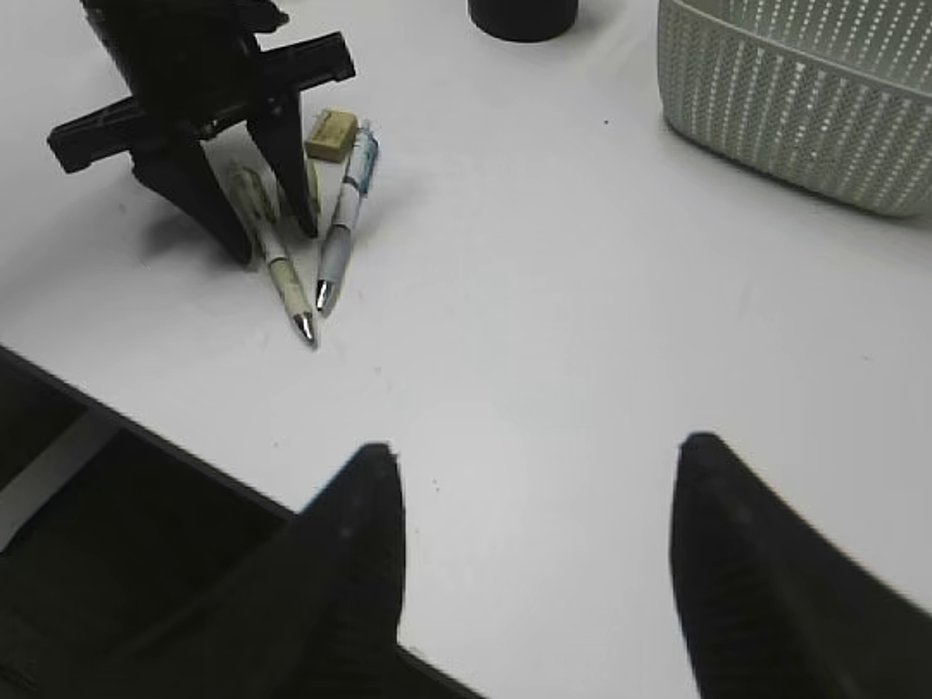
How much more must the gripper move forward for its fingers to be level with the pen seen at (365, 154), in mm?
~386 millimetres

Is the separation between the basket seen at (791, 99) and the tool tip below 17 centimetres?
no

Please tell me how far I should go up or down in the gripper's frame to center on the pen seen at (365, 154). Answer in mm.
41 millimetres down

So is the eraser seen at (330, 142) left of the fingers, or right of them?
left

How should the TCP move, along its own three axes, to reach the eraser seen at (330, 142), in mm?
115 millimetres left, 35 millimetres down and 391 millimetres forward

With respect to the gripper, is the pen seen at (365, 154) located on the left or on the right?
left

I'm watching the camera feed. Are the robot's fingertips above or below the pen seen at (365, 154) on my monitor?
below

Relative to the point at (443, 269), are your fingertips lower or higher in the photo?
lower

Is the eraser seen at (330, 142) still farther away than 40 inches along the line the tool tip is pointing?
no

